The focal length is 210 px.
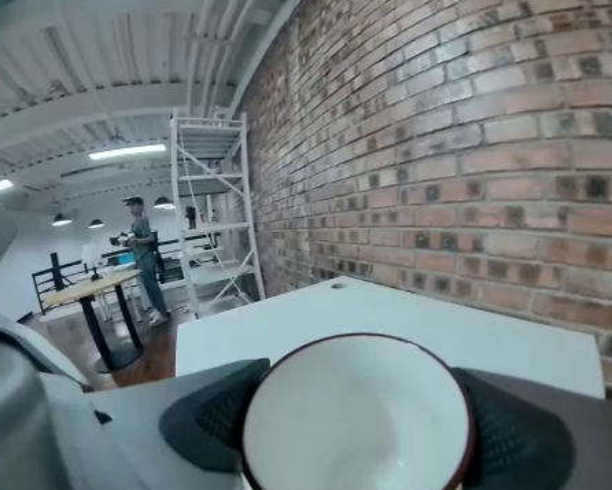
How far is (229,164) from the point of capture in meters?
2.52

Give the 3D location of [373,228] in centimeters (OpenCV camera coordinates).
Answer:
(22.1, -5.7, 65.5)

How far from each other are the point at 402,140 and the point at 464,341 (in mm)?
531

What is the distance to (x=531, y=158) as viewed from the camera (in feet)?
0.78

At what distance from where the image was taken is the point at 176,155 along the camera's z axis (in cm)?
151.4

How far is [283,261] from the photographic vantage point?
1.42 m

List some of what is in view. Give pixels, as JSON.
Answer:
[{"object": "cup", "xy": [357, 448]}, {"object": "person", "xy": [139, 254]}, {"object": "round table", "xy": [87, 287]}]

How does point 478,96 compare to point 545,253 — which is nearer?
point 545,253

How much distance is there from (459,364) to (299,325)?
342mm

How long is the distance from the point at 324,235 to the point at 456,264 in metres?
0.59

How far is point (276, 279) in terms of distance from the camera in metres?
1.61

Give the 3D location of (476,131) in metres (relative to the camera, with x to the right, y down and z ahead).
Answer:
(0.356, -0.267, 0.329)

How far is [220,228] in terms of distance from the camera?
1.73m

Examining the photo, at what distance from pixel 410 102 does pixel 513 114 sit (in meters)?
0.28

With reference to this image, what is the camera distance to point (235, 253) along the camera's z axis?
2904 mm

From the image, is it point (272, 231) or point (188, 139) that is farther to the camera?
point (188, 139)

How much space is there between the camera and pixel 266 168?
1458 mm

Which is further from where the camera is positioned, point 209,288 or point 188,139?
point 209,288
